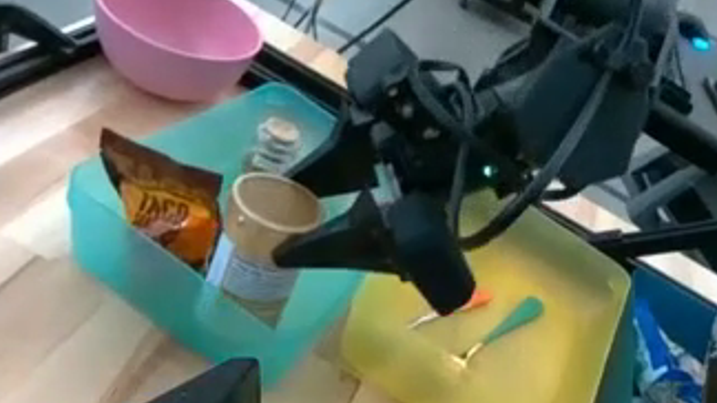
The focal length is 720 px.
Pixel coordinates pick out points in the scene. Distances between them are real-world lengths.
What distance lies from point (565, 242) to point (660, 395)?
0.577 feet

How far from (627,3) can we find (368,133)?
17.0cm

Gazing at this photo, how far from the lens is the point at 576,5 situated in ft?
1.313

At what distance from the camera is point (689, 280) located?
804mm

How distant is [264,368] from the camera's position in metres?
0.460

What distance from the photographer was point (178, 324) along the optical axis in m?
0.477

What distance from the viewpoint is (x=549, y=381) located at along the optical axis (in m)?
0.589

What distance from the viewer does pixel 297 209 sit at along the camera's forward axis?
44.8 cm

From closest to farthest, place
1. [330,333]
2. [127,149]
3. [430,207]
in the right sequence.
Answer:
[430,207], [127,149], [330,333]

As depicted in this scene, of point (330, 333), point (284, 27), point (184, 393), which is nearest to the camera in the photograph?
point (184, 393)

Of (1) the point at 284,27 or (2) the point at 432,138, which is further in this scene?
(1) the point at 284,27

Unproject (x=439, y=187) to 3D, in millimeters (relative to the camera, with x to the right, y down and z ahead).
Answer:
(47, -8, 412)

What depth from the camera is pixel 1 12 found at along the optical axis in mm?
639

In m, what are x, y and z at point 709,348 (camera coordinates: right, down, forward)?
(0.316, 0.132, 0.611)

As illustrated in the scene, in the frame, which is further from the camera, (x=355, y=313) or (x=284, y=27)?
(x=284, y=27)

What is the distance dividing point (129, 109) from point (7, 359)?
284 millimetres

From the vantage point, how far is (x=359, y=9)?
3.140 m

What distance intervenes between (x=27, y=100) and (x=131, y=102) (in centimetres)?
8.4

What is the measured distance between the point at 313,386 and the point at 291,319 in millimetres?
59

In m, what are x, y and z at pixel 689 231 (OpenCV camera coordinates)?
(0.325, 0.029, 0.676)

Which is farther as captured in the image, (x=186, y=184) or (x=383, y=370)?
(x=383, y=370)

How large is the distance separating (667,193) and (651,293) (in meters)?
1.106

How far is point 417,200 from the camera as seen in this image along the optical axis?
382 millimetres
